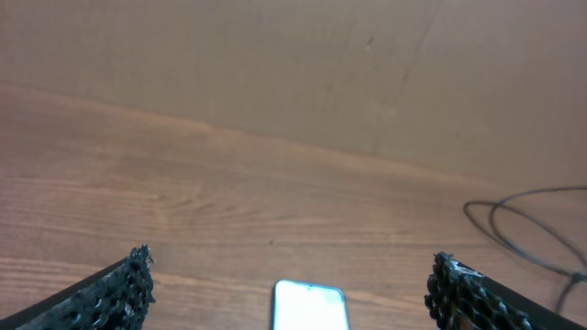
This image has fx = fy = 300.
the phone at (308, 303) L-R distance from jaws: right 0.015 m
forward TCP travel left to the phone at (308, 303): 0.145 m
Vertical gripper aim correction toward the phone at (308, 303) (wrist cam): down
